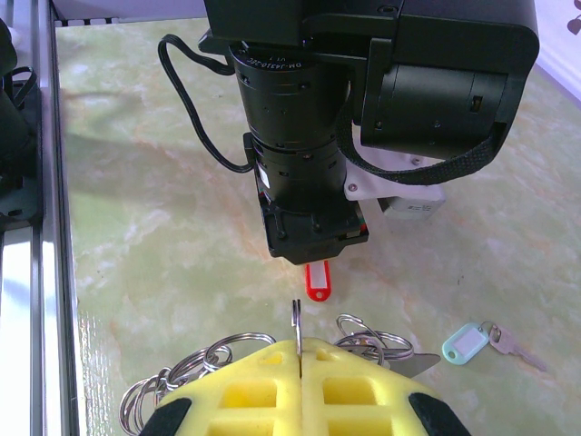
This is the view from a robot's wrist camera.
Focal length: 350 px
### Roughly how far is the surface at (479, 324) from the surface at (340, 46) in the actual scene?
28.6 centimetres.

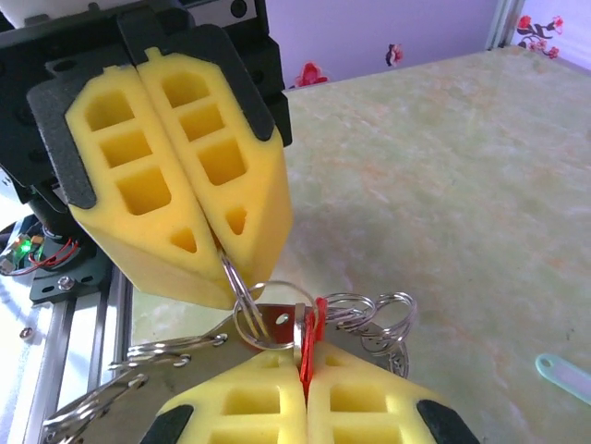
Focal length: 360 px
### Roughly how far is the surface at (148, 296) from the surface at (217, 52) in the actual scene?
28.5 centimetres.

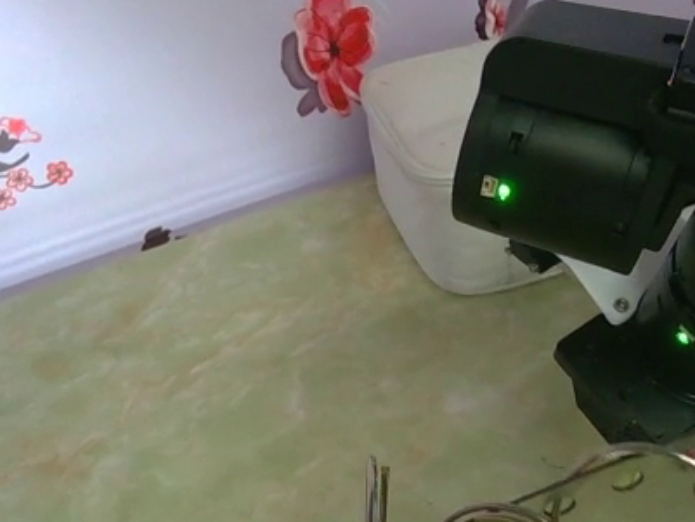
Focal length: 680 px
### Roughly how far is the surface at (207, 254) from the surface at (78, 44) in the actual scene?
18.9 centimetres.

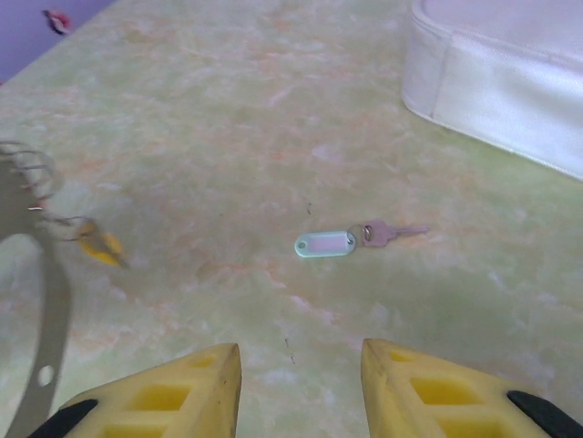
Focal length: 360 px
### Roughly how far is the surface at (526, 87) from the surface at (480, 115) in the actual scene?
4.5 centimetres.

